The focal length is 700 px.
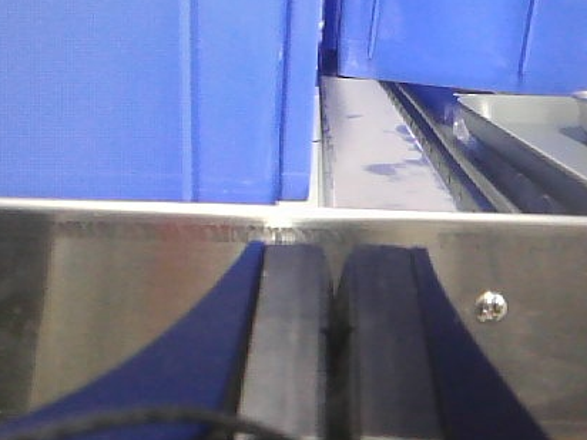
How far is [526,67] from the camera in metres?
0.498

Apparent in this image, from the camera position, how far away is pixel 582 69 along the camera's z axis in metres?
0.503

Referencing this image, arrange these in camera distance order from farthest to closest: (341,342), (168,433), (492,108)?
(492,108) > (341,342) > (168,433)

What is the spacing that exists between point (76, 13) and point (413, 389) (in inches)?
6.53

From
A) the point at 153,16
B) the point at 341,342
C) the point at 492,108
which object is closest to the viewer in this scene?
the point at 341,342

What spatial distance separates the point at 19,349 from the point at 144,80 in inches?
3.54

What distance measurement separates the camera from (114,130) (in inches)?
8.58

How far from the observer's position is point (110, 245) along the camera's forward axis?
0.231 meters

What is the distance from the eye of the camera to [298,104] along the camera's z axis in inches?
9.01

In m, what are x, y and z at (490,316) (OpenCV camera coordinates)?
(0.059, 0.029, 0.214)

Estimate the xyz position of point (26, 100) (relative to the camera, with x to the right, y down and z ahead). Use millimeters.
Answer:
(-81, -37, 215)

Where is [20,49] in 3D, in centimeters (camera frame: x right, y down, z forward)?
(-8.1, -5.1, 20.9)

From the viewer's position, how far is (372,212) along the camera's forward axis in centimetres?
21.7

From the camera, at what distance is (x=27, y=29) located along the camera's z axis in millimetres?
207

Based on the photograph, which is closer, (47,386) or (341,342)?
(341,342)

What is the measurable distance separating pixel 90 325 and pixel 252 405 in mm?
157

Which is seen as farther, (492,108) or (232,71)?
(492,108)

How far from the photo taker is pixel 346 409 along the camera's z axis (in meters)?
0.081

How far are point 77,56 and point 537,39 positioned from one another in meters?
0.371

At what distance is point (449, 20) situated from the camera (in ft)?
1.588

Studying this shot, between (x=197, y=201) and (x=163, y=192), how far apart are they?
0.011 m

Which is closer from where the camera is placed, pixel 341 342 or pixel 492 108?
pixel 341 342

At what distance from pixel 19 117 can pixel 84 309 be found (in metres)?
0.063
